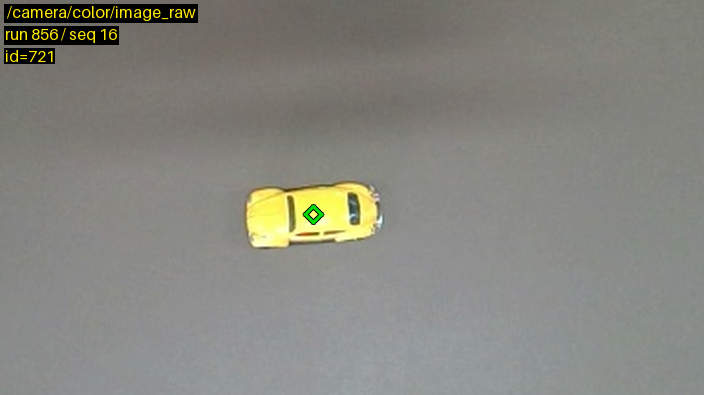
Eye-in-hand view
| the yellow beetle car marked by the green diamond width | 1.7 inches |
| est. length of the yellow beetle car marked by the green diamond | 4.2 inches |
